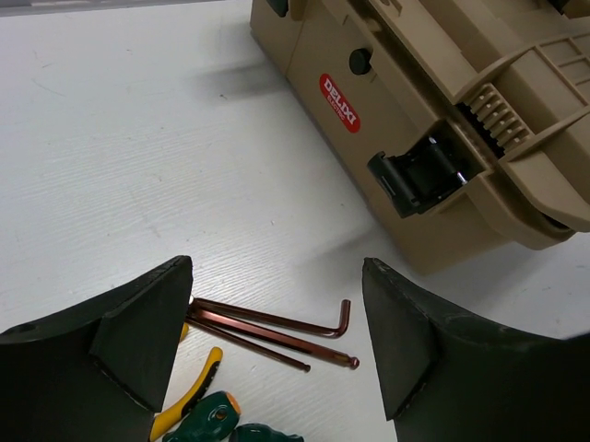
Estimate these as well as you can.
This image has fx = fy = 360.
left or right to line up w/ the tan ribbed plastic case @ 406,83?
That's right.

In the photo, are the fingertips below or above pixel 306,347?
In the photo, the fingertips are above pixel 306,347.

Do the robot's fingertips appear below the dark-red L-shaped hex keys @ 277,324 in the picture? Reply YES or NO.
NO.

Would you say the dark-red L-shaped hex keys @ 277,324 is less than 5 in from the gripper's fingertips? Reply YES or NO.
NO

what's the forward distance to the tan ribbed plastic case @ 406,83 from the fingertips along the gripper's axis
Close to 18 cm.

